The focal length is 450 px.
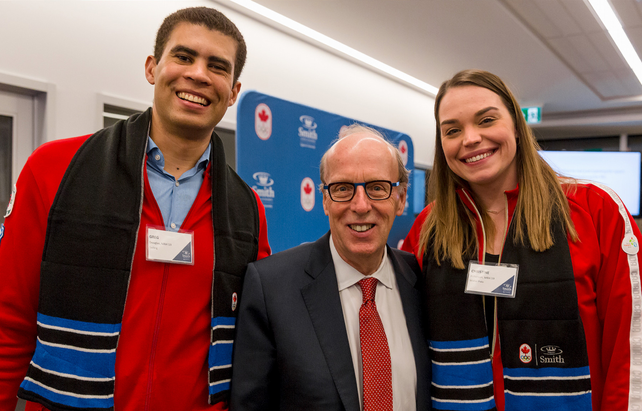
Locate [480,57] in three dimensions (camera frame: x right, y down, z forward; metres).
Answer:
(2.14, -1.98, 6.05)

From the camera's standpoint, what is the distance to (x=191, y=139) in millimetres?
1557

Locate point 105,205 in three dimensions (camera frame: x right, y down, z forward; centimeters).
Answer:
(-65, 0, 137)

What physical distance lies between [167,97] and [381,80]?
603 cm

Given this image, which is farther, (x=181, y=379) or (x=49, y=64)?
(x=49, y=64)

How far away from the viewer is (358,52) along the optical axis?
6160 millimetres

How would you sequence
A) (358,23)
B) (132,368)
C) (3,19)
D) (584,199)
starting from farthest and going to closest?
1. (358,23)
2. (3,19)
3. (584,199)
4. (132,368)

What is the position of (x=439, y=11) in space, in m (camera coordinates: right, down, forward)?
(1.22, -1.99, 4.65)

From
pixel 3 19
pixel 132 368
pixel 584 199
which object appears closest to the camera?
pixel 132 368

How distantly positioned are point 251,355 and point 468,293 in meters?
0.79

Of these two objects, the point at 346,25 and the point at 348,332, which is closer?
the point at 348,332

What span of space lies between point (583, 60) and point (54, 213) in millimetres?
6795

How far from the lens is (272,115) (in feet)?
10.0

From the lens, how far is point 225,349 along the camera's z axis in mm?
1485

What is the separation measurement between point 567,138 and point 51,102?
34.1ft

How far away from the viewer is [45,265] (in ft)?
4.29

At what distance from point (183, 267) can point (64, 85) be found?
112 inches

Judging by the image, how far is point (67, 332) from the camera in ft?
4.27

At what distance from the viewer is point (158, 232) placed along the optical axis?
1.42 meters

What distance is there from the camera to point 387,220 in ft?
5.35

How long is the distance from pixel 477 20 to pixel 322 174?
4.02 meters

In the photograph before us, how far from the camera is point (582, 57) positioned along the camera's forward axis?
238 inches

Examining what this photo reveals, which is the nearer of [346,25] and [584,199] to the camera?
[584,199]
